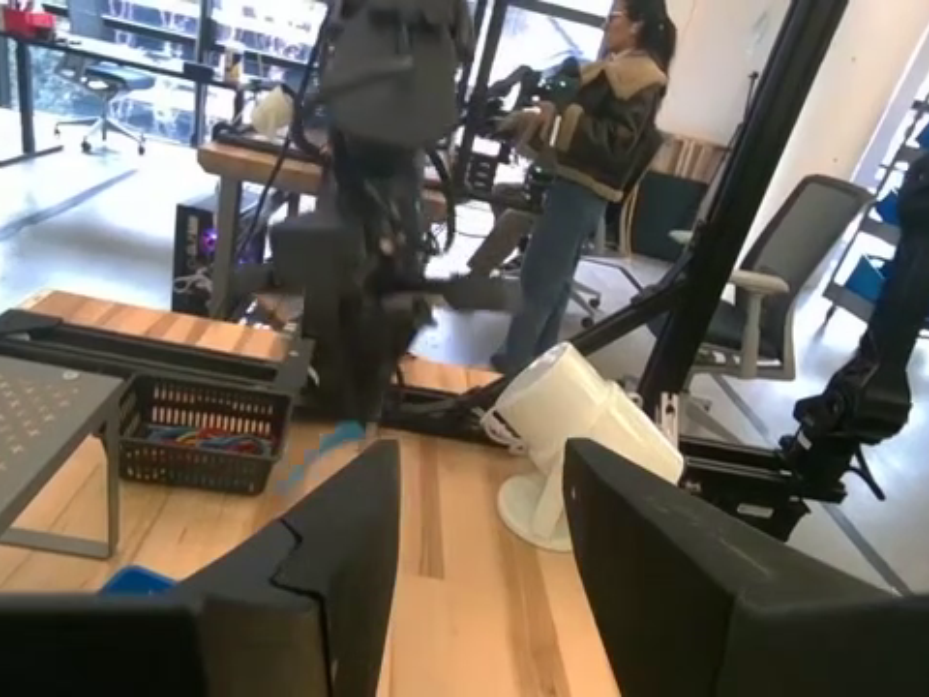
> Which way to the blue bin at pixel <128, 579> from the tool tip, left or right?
left
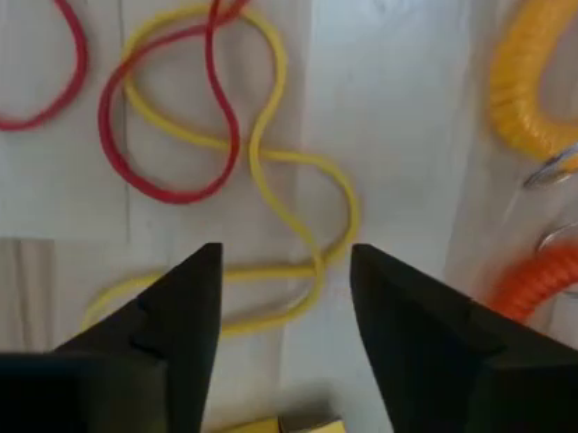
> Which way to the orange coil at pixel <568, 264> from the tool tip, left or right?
right
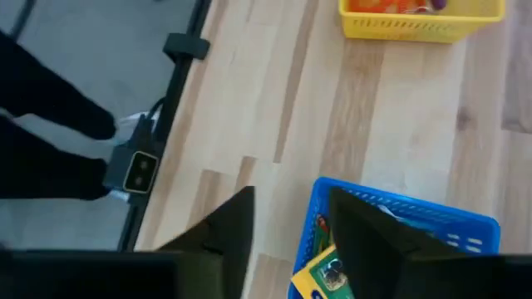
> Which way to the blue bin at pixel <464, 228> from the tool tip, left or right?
right
